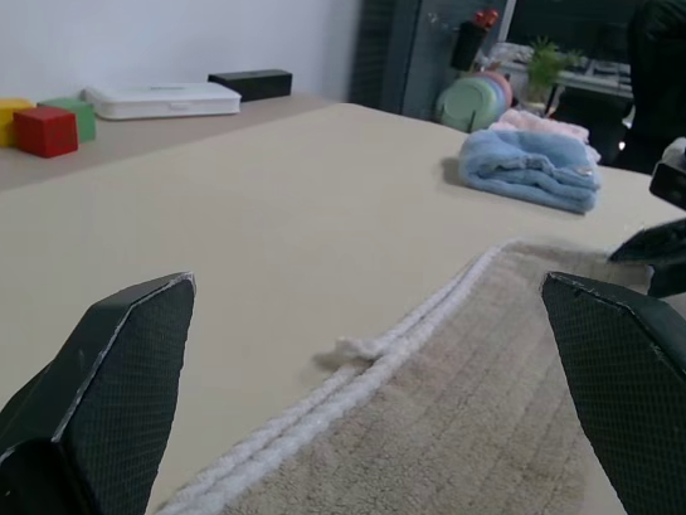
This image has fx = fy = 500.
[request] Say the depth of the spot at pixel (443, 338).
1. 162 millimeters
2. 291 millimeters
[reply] 2
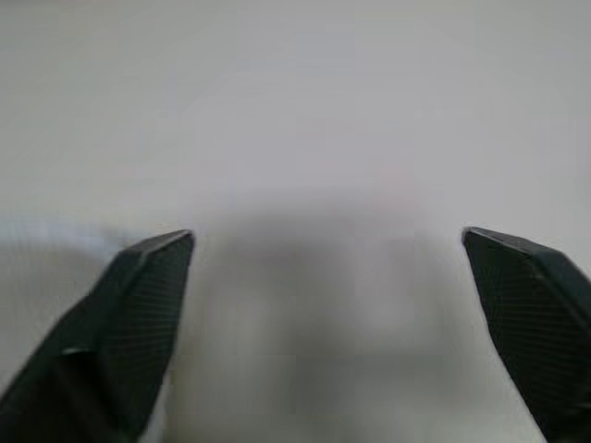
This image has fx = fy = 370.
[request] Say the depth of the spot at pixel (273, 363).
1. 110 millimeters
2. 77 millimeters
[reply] 1
